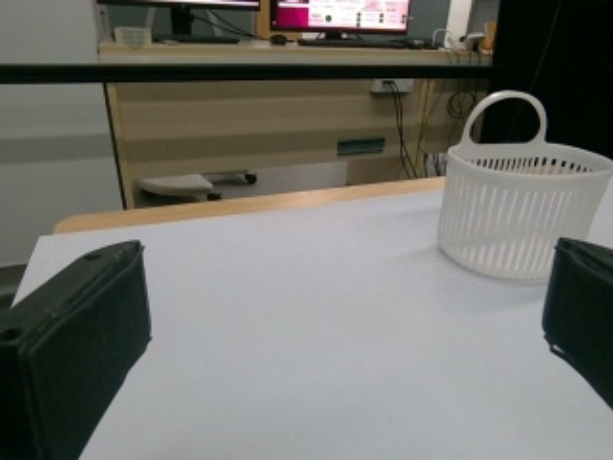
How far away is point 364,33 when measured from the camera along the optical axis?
5.795ft

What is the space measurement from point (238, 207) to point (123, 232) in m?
0.145

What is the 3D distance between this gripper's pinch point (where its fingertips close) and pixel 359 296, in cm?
21.7

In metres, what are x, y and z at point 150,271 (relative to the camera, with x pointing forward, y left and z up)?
(0.344, 0.130, -0.034)

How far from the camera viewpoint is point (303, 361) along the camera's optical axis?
257 millimetres

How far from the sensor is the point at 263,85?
141.8cm

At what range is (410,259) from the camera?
1.237 ft

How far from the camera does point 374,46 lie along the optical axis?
5.415 feet

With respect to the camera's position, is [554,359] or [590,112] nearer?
[554,359]

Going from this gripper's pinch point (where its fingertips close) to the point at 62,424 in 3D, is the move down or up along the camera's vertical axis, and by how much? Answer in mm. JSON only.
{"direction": "down", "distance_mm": 22}

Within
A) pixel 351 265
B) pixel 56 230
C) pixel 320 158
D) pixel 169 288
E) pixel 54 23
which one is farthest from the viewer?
pixel 320 158

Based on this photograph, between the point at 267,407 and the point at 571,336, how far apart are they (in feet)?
0.581

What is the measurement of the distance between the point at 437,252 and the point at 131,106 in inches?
47.35

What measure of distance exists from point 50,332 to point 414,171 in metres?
1.832

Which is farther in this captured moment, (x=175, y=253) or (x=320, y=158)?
(x=320, y=158)

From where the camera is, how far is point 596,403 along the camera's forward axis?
0.235m

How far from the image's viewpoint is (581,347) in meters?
0.079

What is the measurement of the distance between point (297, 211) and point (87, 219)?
0.245 m

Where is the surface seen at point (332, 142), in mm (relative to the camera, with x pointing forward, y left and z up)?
(1618, -100, 338)

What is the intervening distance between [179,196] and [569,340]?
2.013 m

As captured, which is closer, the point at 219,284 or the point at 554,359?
the point at 554,359

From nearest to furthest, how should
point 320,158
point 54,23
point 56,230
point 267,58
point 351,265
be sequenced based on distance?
point 351,265
point 56,230
point 54,23
point 267,58
point 320,158

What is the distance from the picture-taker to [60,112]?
1209 mm

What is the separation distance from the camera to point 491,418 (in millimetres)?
222

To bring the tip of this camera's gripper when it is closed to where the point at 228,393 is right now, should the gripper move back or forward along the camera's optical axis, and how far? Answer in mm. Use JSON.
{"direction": "forward", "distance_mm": 118}

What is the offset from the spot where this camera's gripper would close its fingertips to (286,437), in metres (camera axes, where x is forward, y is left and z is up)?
(0.094, 0.018, -0.097)

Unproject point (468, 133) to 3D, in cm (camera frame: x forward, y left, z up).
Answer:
(37.2, -14.4, 8.6)
